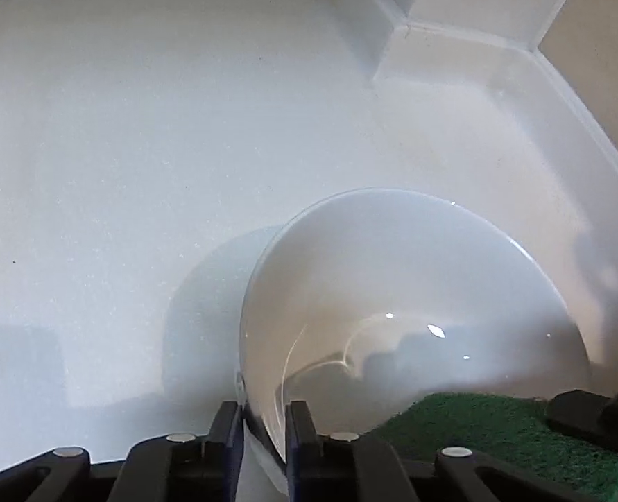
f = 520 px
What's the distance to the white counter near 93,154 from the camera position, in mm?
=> That's 288 millimeters.
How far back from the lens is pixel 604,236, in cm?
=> I'd say 36.9 centimeters.
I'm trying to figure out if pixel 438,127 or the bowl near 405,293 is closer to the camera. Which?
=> The nearer one is the bowl near 405,293.
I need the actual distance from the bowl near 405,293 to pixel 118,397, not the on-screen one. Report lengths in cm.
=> Roughly 13.4 centimeters in a straight line.
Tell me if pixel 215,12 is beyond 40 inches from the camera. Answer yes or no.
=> no
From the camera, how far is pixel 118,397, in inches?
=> It's 8.4 inches away.
